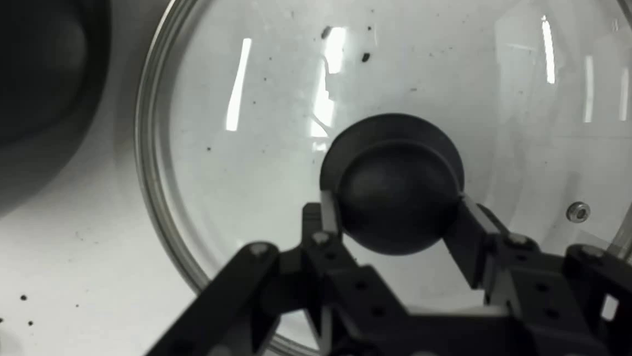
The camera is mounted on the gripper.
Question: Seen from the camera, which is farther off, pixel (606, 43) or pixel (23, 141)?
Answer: pixel (606, 43)

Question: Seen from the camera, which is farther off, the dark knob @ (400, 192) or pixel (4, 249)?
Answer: pixel (4, 249)

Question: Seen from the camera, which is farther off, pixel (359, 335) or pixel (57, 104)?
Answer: pixel (57, 104)

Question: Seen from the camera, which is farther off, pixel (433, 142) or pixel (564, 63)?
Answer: pixel (564, 63)

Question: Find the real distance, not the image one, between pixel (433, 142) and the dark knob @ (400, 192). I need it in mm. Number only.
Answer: 29

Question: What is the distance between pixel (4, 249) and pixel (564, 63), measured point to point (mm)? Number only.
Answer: 345

